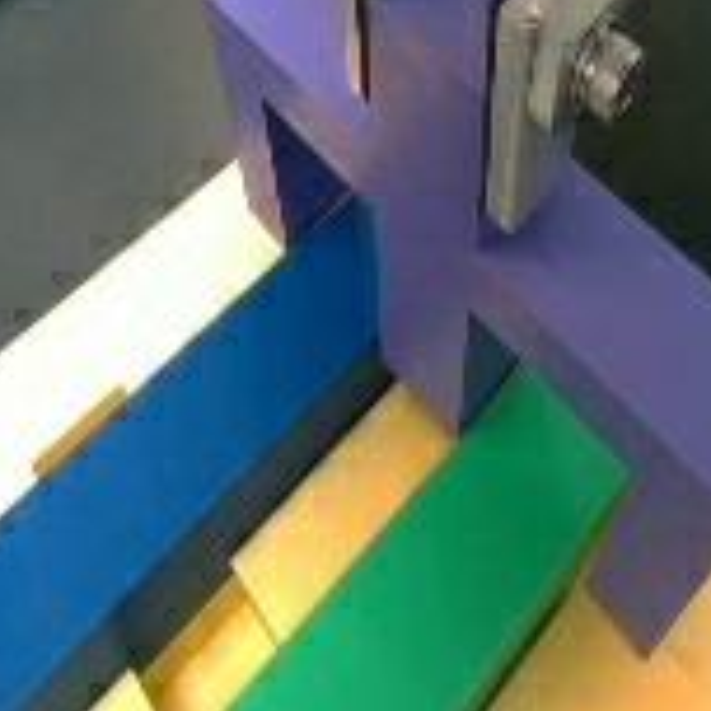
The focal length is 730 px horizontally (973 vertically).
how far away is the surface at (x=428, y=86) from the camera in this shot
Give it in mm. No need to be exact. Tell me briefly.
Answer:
About 135 mm.
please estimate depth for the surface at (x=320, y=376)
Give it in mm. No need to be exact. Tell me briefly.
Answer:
Around 211 mm.
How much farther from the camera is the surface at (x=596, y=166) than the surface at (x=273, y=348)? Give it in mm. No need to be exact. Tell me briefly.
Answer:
Roughly 123 mm farther from the camera.
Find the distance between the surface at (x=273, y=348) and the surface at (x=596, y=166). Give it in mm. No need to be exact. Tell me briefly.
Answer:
I get 198 mm.
